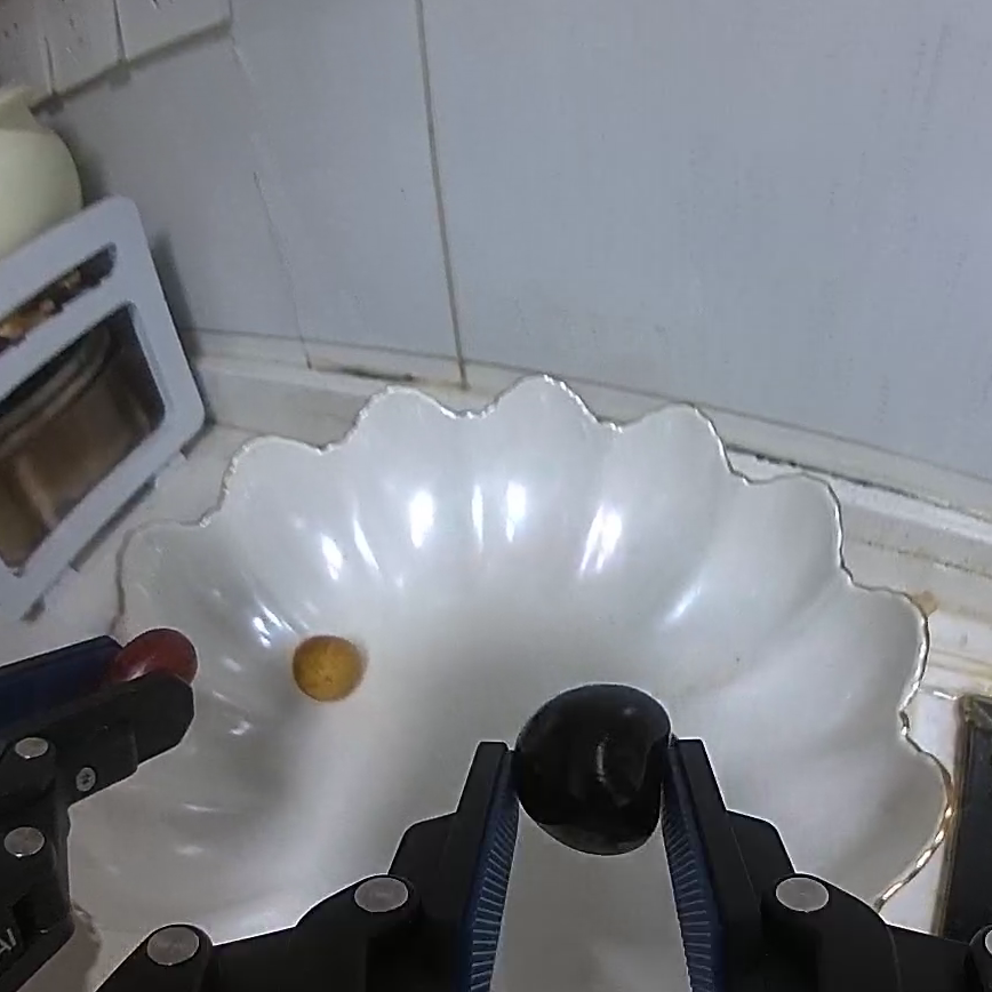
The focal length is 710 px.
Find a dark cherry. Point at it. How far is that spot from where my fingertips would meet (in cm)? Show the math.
Where the fingertips would meet: at (594, 764), depth ≈ 12.9 cm
Dark cherry: at (593, 746), depth ≈ 11.2 cm
Forward = object depth − fingertip depth = 11.2 − 12.9 = -1.7 cm
Right of the fingertips ≈ 0.0 cm
Down from the fingertips ≈ -0.8 cm
Straight-line distance = √(forward² + right² + down²) = √((-1.7)² + 0.0² + (-0.8)²) = 1.9 cm
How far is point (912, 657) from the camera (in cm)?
19.4
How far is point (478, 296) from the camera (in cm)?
29.4
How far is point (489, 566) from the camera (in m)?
0.289
